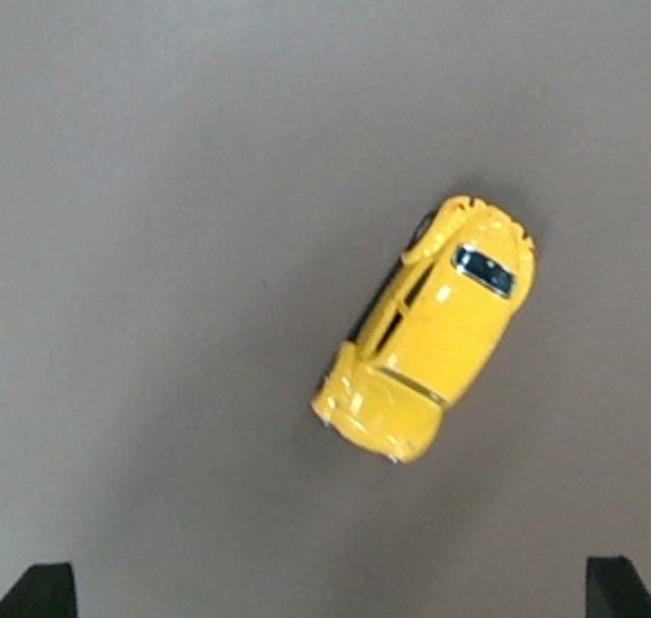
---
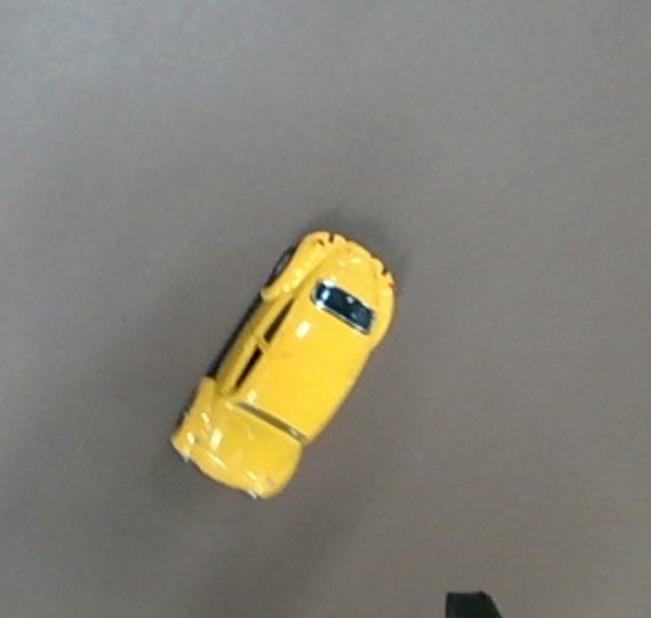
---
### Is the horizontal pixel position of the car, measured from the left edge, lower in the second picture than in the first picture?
yes

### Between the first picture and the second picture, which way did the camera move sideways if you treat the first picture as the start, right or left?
right

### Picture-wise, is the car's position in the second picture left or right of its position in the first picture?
left

